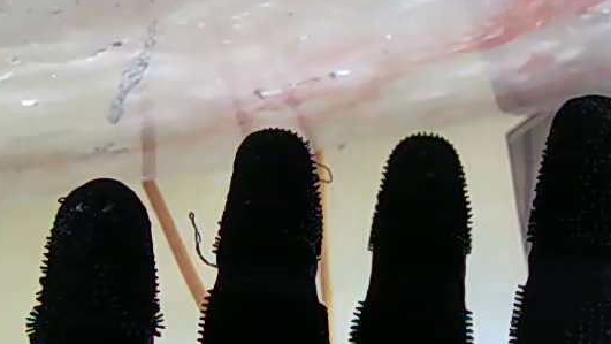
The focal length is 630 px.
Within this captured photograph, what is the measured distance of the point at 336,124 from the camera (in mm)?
444

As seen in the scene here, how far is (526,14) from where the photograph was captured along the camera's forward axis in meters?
0.245

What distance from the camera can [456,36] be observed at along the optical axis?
25.7cm

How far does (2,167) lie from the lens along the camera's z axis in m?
0.329

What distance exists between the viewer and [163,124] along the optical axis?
1.014 ft

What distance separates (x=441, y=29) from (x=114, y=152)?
19.4 cm

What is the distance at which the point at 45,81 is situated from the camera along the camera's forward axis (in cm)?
20.5

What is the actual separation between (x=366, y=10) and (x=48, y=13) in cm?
9.1

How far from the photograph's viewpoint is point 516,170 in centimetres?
70.4

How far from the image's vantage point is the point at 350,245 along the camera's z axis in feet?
2.028

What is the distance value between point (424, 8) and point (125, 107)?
0.124 metres

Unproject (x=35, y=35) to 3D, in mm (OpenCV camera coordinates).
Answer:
(-65, -33, 164)

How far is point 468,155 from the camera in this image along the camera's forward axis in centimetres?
67.8

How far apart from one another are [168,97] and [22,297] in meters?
0.319

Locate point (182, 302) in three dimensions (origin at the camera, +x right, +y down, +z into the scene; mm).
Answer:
(-103, 113, 559)

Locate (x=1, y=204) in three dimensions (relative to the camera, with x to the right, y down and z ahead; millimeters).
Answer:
(-225, 25, 507)
